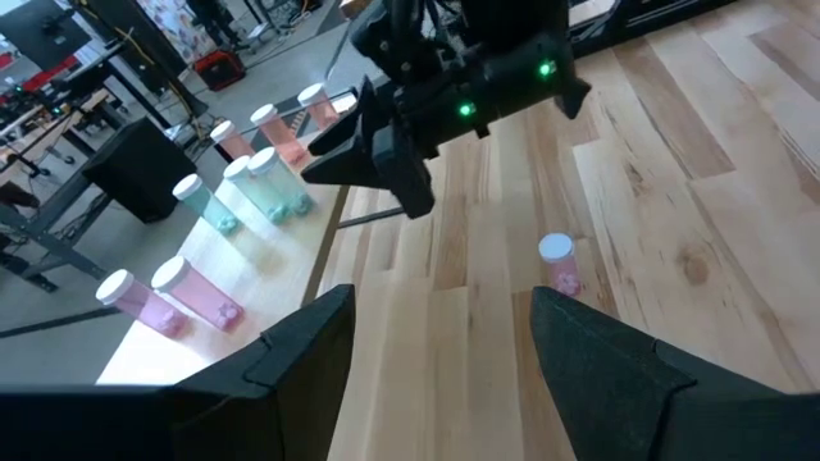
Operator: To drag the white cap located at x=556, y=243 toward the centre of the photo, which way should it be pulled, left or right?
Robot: Left
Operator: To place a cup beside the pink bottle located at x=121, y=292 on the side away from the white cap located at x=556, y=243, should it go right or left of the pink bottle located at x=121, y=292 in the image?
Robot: Left
